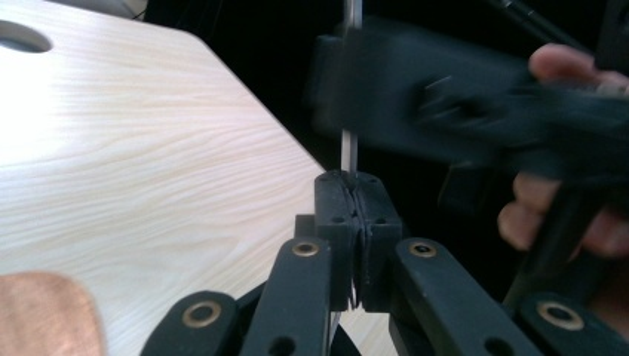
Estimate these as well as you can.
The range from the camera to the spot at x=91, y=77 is 312 mm.
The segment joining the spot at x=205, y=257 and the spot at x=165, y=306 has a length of 47 mm.
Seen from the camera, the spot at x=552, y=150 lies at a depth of 66 mm.
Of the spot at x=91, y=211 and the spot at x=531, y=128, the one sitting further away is the spot at x=91, y=211.
